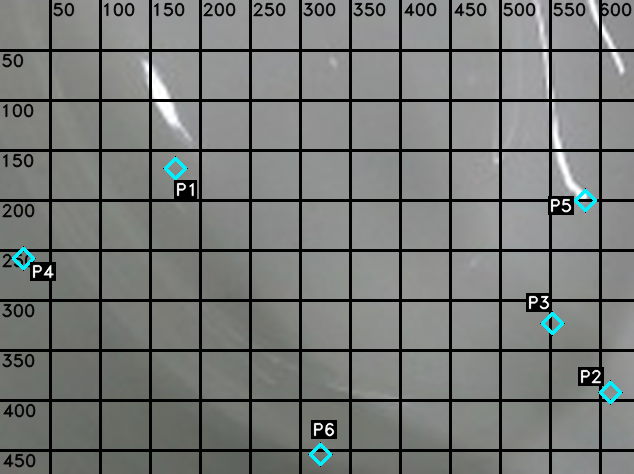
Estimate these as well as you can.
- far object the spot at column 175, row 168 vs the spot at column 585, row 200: spot at column 585, row 200
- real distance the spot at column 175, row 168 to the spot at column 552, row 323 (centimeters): 7.7
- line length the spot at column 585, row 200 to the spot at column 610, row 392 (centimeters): 4.0
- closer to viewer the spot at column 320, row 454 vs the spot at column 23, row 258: spot at column 23, row 258
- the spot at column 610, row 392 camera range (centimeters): 14.1
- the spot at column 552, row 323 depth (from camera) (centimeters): 14.4
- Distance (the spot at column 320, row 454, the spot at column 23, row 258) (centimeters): 4.5
